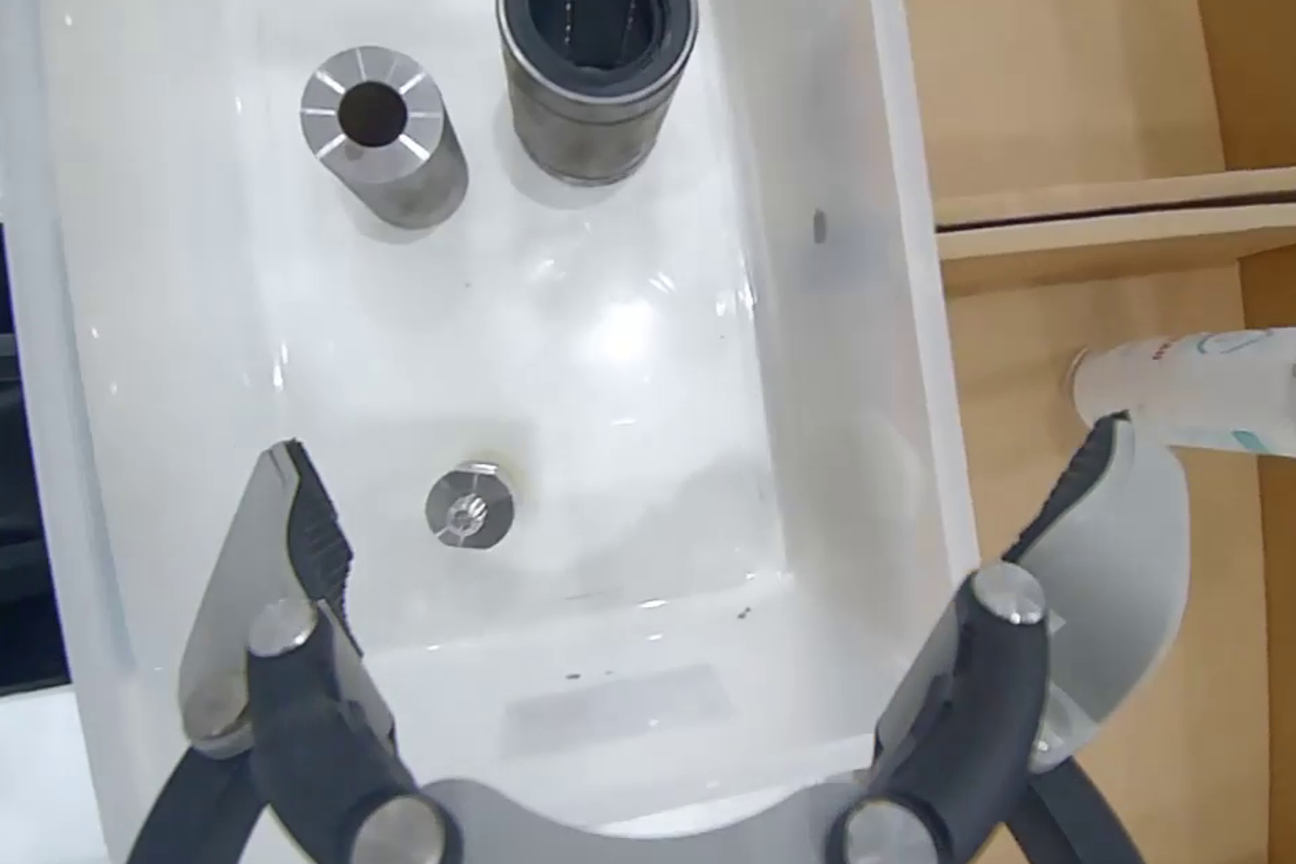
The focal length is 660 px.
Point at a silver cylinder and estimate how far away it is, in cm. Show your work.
Pixel: (595, 4)
Opposite edges: (505, 63), (695, 33)
Span in pixels = sqrt((695 - 505)^2 + (63 - 33)^2) = 192 px
Actual span: about 4.9 cm
Depth = focal length * actual span / span in pixels = 660 * 4.9 / 192 = 16.8 cm
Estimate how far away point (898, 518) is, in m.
0.171
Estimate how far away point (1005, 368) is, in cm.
25.8
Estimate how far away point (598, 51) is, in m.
0.203
